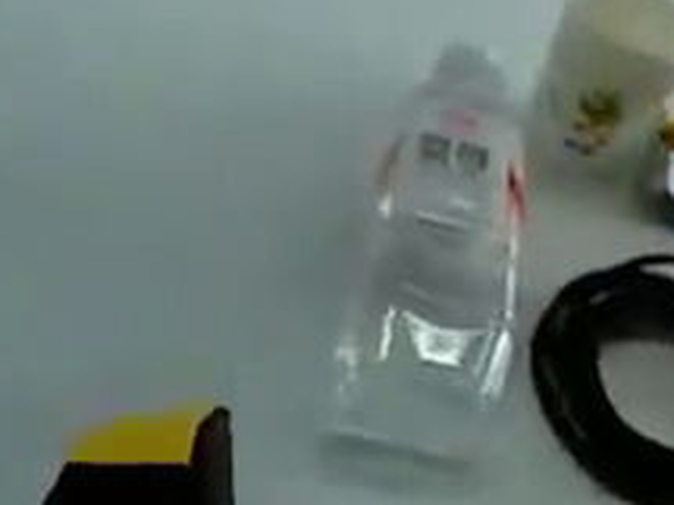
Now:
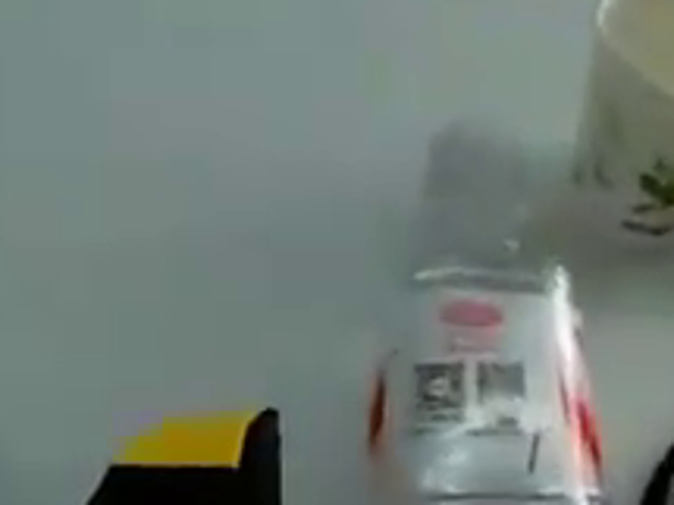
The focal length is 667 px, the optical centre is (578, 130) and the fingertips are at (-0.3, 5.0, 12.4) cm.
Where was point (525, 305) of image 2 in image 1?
[496, 126]
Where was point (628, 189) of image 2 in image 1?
[570, 115]
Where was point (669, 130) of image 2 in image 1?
[603, 64]
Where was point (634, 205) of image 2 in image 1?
[573, 125]
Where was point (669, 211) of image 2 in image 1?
[596, 132]
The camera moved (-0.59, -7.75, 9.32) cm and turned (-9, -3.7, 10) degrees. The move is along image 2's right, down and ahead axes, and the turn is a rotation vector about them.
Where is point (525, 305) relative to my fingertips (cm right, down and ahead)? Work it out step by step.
Same point in image 1: (496, 126)
Lens distortion: small
Without the rotation = (496, 126) rotated by (9, 3.7, -10) degrees = (530, 32)
Parallax in y = 32 − 305 = -273 px
Pixels from centre = 32 − 130 = -98 px
Depth = (focal length × move down − pixels from centre × move ahead) / parallax = (667 × (-7.75) − (-98) × 9.32) / (-273) = (-5169.25 − (-913.36)) / (-273) = -4255.89 / (-273) = 15.6 cm
Right of the camera = (x − centre x) × depth / focal length = (525 − 578) × 15.6 / 667 = -1.2 cm
Down from the camera = (y − centre y) × depth / focal length = (305 − 130) × 15.6 / 667 = 4.1 cm
Offset = (right, down, depth) − fingertips = (-1.2, 4.1, 15.6) − (-0.3, 5.0, 12.4) = (-0.9, -0.9, 3.2) cm
Between the fingers? no
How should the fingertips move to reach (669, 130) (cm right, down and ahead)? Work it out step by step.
Same point in image 1: (603, 64)
Lens distortion: small
Without the rotation = (603, 64) rotated by (9, 3.7, -10) degrees = (626, -52)
Parallax in y = -52 − 130 = -182 px
Pixels from centre = -52 − 130 = -182 px
Depth = (focal length × move down − pixels from centre × move ahead) / parallax = (667 × (-7.75) − (-182) × 9.32) / (-182) = (-5169.25 − (-1696.24)) / (-182) = -3473.01 / (-182) = 19.1 cm
Right of the camera = (x − centre x) × depth / focal length = (669 − 578) × 19.1 / 667 = 2.6 cm
Down from the camera = (y − centre y) × depth / focal length = (130 − 130) × 19.1 / 667 = 0.0 cm
Offset = (right, down, depth) − fingertips = (2.6, 0.0, 19.1) − (-0.3, 5.0, 12.4) = (2.9, -5.0, 6.7) cm
Between the fingers? no
